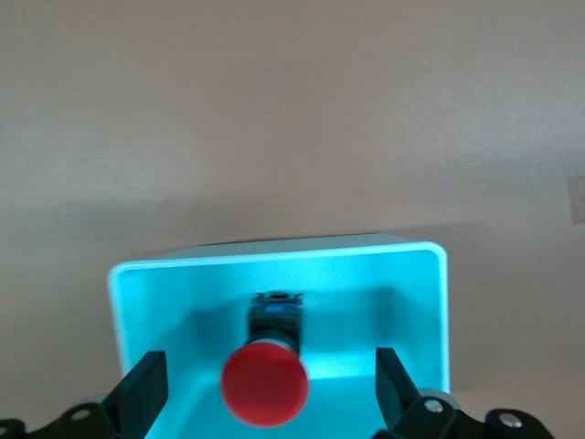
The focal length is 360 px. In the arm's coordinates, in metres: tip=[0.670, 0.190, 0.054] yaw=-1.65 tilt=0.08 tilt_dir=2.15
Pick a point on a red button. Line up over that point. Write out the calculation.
Red button: at (265, 385)
Spot straight below the gripper: (273, 357)
Error right in the picture: about -0.001 m
Error up in the picture: about -0.001 m
Picture right, in the arm's axes = (cos(yaw), sin(yaw)) = (cos(-1.65), sin(-1.65)) = (-0.079, -0.997)
Picture up, in the arm's axes = (-sin(yaw), cos(yaw)) = (0.997, -0.079)
Move = error right * picture right + error up * picture up = -0.001 * (-0.079, -0.997) + (-0.001) * (0.997, -0.079) = (-0.001, 0.001) m
New position = tip + move = (0.670, 0.190) + (-0.001, 0.001) = (0.669, 0.191) m
Length of the move = sqrt((-0.001)^2 + 0.001^2) = 0.001 m
Lined up already (within 0.02 m)? 0.001 < 0.02, so yes
